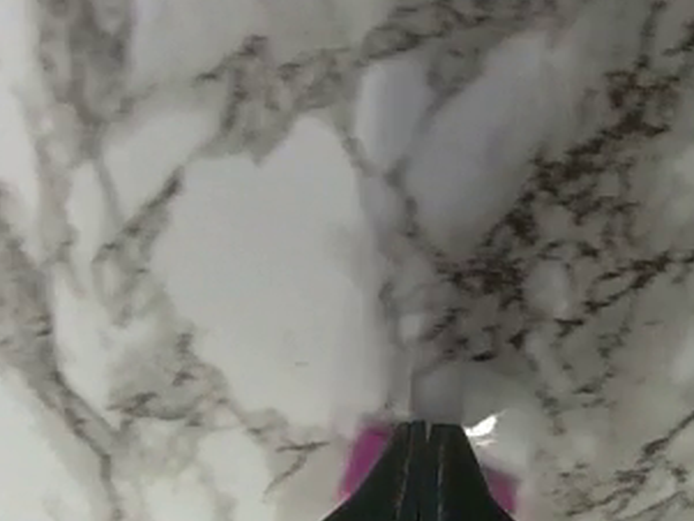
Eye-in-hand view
The spot at (462,268) is at a depth of 13.7cm.
The distance between the lens and the spot at (358,344) is 15.0cm.
Of the pair the spot at (206,478) and the spot at (501,58), the one farther out is the spot at (206,478).
Weighing the spot at (303,289) against the spot at (635,31) for camera distance, the nearer is the spot at (635,31).
From the lens, the spot at (690,319) is about 13.0cm away.
The spot at (358,344) and the spot at (635,31) sit about 6.6cm from each other.
